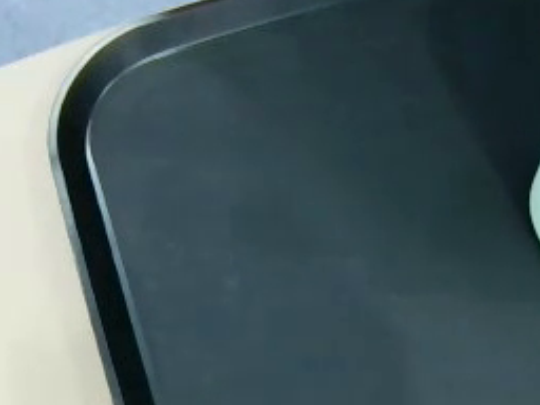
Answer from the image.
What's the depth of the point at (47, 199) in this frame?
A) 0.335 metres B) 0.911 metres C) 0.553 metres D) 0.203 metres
A)
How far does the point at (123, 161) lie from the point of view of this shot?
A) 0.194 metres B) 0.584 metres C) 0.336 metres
C)
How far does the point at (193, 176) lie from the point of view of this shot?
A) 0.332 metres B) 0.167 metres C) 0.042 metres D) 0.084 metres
A)
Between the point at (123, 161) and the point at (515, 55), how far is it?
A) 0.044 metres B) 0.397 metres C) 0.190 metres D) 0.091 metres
C)
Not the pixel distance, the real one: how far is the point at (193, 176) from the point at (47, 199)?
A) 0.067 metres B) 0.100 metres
A)
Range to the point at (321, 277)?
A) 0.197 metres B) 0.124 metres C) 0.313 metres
C)
